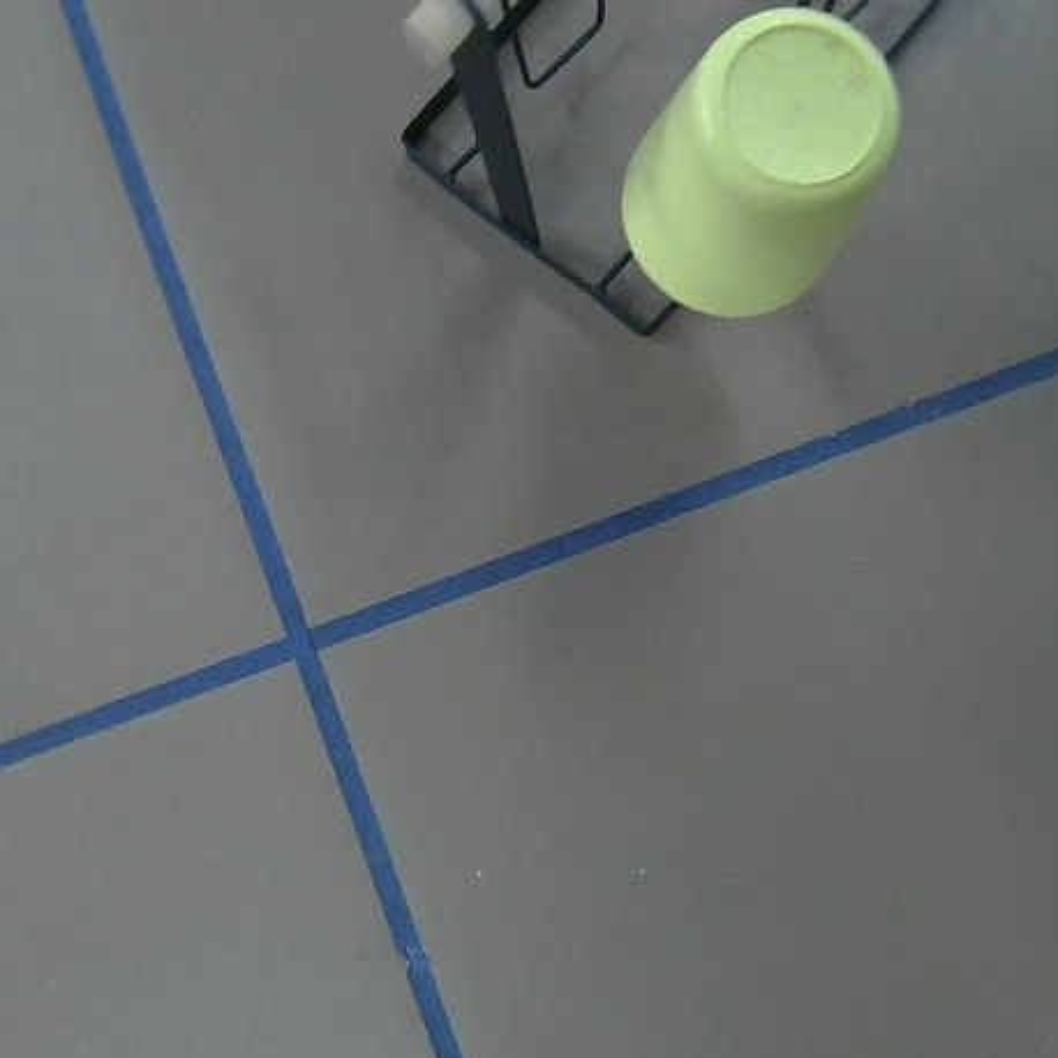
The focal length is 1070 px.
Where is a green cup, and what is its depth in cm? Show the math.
Location: (751, 174)
Endpoints: (673, 99), (852, 227)
Size in the image = √((852 − 673)² + (227 − 99)²) = 220 px
Real size ≈ 6.4 cm
Depth = focal length × real size ÷ size in the image = 1070 × 6.4 ÷ 220 = 31.1 cm
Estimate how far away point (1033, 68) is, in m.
0.45
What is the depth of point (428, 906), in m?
0.44
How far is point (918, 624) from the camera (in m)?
0.43
